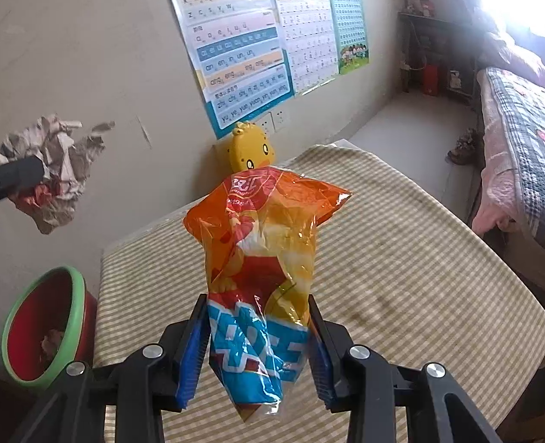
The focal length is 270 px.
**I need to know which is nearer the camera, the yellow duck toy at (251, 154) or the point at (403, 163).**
yellow duck toy at (251, 154)

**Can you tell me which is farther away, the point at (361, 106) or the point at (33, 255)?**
point at (361, 106)

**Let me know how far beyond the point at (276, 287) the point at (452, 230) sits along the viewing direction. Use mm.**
225

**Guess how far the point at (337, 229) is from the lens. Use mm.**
360

